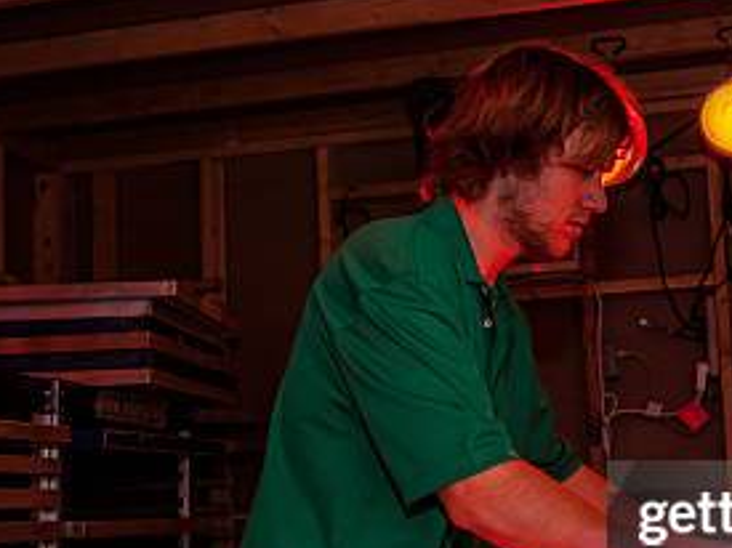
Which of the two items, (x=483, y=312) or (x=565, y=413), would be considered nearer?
(x=483, y=312)

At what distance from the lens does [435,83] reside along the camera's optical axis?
16.0ft

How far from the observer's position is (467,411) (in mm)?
1163

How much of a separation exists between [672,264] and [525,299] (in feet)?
2.15

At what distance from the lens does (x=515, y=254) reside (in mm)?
1783

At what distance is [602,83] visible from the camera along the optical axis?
1.65 m

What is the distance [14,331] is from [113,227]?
1909 millimetres

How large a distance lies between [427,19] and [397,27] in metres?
0.14

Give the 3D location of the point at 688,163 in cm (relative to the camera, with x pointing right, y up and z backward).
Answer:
(140, 48, -527)

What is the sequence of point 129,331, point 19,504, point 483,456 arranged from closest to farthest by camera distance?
point 483,456 < point 19,504 < point 129,331

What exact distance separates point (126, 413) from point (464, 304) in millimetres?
2629

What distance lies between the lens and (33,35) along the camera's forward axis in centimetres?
477

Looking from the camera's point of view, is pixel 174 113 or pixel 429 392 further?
pixel 174 113

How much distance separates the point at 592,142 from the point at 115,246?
15.1 feet

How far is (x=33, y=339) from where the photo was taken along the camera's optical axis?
163 inches

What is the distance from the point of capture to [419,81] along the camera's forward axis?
16.2ft

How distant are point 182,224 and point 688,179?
2.38 m

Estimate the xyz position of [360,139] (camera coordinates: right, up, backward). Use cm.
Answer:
(-2, 61, -563)

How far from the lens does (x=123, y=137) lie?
5943 mm

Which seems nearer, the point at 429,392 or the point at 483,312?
the point at 429,392

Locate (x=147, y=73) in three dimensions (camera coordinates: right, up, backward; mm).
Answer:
(-894, 824, -5199)

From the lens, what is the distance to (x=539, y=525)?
111 cm

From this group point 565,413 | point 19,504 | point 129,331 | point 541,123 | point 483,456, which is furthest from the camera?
point 565,413
